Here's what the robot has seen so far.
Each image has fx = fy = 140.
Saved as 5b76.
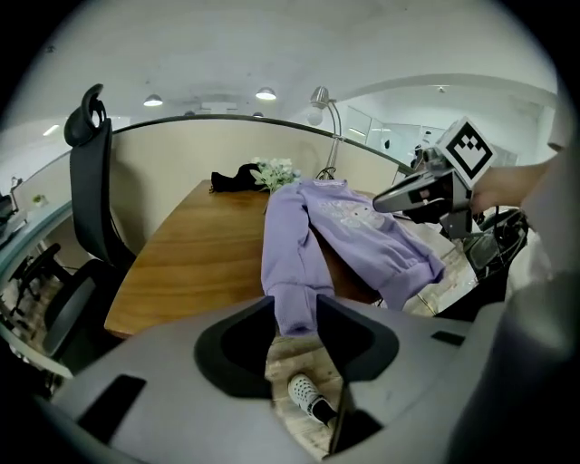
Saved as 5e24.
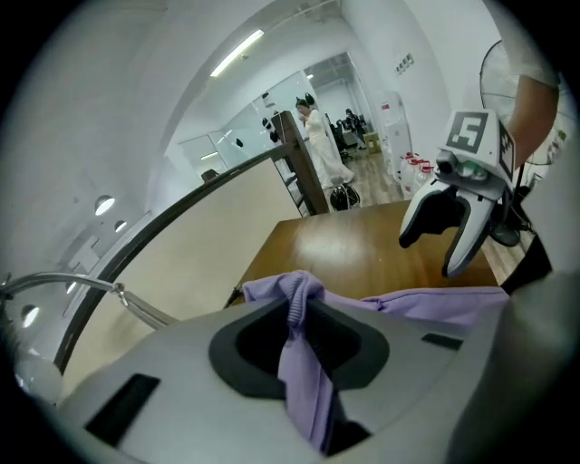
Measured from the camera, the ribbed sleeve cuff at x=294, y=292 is 10.4 cm away.
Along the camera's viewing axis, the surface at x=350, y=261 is 28.5 cm out.
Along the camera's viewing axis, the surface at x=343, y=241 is 33.9 cm out.
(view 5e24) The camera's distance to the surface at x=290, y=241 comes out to 44.2 cm.
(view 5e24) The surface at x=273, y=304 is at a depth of 8.7 cm.
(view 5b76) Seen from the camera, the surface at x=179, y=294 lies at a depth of 12.7 cm.
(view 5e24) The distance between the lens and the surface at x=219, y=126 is 284.8 cm.
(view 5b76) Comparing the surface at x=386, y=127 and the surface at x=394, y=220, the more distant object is the surface at x=386, y=127.
